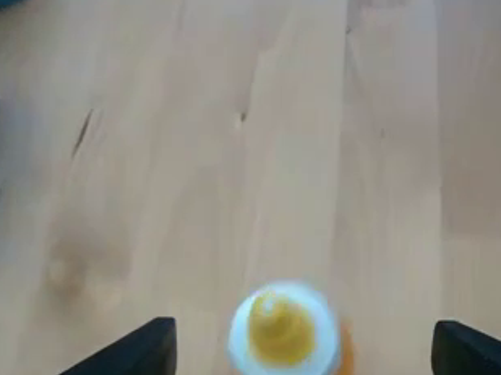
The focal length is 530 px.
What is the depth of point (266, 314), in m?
0.123
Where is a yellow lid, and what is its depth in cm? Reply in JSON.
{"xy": [279, 320], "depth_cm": 12.1}
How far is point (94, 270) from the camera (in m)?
0.249
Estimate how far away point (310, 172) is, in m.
0.252
